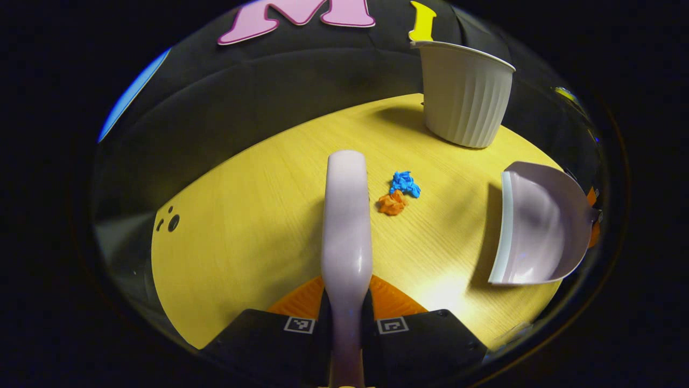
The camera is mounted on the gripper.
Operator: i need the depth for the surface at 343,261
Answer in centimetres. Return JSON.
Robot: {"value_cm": 10.6}
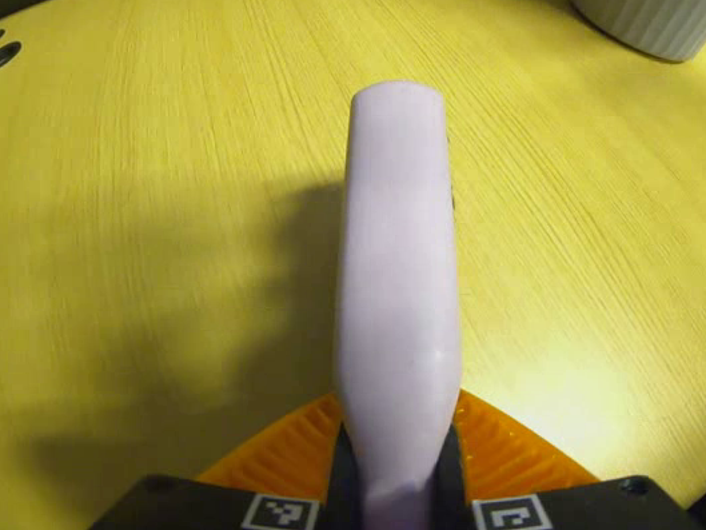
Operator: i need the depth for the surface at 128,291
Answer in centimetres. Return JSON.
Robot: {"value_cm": 18.4}
